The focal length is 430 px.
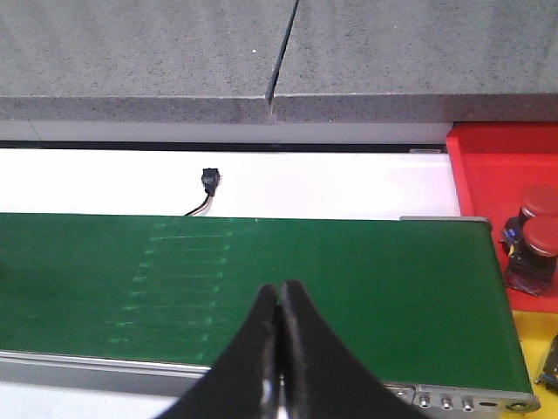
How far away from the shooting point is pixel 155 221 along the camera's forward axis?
0.429 metres

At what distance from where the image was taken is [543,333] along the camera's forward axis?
373mm

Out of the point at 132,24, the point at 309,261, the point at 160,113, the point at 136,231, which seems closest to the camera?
the point at 309,261

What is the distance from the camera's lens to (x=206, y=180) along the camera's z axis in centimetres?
54.4

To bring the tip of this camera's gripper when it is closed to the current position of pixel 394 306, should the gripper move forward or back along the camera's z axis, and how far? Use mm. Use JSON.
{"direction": "forward", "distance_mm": 223}

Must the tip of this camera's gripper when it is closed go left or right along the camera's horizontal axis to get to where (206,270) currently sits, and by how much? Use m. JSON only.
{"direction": "left", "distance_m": 0.066}

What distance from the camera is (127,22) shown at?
27.44 inches

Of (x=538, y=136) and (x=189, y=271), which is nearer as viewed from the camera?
(x=189, y=271)

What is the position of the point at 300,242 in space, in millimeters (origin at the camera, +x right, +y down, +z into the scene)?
(22, 39, 391)

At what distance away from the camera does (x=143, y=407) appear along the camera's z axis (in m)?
0.378

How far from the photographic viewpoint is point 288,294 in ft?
0.340

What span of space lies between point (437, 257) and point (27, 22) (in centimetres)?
76.3

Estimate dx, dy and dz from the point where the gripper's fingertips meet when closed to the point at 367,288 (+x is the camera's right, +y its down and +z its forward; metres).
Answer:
(0.072, 0.041, 0.237)

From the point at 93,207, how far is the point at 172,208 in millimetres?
106

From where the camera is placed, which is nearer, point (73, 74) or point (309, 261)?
point (309, 261)

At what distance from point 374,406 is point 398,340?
0.923 feet

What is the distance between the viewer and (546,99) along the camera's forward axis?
1.526 ft

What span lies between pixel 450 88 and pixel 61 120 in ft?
1.651

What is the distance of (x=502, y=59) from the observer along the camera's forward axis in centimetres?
51.0

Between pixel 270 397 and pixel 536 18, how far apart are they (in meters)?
0.664

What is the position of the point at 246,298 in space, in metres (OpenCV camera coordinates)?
(-0.025, 0.083, 0.359)

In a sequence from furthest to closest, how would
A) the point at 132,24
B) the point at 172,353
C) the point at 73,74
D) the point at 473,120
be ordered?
the point at 132,24, the point at 73,74, the point at 473,120, the point at 172,353

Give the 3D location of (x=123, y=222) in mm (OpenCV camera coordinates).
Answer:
(-154, 23, 433)

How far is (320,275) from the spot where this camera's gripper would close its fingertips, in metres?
0.254

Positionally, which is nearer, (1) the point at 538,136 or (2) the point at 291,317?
(2) the point at 291,317

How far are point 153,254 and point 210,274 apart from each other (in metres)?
0.063

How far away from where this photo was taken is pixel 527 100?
18.49 inches
